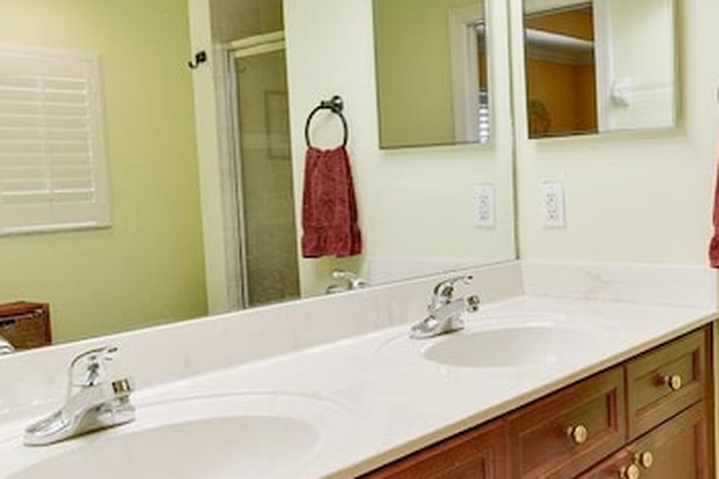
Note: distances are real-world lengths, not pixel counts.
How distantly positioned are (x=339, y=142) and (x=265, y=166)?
0.25 metres

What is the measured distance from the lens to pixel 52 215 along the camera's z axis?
1.35 meters

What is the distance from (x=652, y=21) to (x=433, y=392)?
110 cm

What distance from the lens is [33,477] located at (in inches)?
41.4

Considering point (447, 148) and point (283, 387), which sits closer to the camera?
point (283, 387)

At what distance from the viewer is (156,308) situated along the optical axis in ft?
4.75

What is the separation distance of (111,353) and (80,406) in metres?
0.15

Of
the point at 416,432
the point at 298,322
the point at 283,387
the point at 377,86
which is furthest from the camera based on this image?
the point at 377,86

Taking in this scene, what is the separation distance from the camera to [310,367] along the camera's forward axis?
1.49 m

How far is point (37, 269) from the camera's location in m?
1.33

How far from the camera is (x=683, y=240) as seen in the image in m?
1.79

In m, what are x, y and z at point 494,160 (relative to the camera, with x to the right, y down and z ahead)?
(0.37, -0.22, 2.12)

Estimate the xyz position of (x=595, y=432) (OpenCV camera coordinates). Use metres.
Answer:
(0.42, 0.35, 1.37)

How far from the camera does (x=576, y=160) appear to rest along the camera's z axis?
1.98 meters

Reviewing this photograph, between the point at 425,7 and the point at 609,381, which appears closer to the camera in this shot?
the point at 609,381

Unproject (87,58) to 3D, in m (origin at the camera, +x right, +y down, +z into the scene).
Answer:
(-0.44, -0.30, 1.37)

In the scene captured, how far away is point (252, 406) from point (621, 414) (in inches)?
27.0

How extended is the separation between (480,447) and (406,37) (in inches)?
47.4

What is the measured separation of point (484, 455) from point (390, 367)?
34cm

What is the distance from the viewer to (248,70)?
1597 millimetres

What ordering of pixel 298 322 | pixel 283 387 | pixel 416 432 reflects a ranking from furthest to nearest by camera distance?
pixel 298 322, pixel 283 387, pixel 416 432

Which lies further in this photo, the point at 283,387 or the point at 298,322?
the point at 298,322

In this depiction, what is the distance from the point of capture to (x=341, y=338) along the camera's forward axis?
1.72 m
